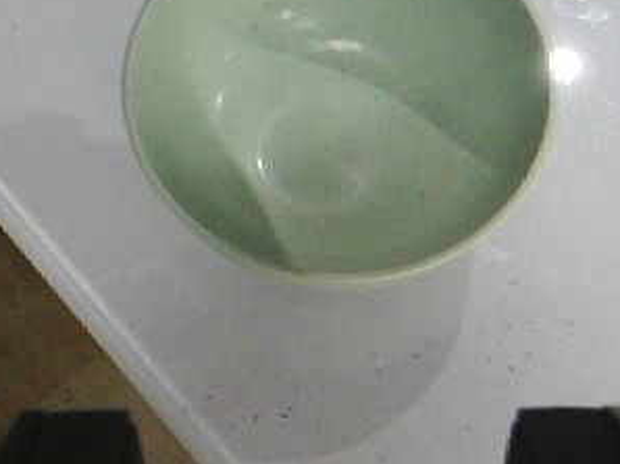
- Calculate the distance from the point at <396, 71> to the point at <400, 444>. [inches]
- 5.0 in
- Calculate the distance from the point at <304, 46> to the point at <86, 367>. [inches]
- 31.5 in
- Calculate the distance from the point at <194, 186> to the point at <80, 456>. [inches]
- 8.7 in
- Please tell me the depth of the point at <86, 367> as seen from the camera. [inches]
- 43.2 in
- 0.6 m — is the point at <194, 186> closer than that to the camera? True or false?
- True
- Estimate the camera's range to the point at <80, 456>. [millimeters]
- 101 mm
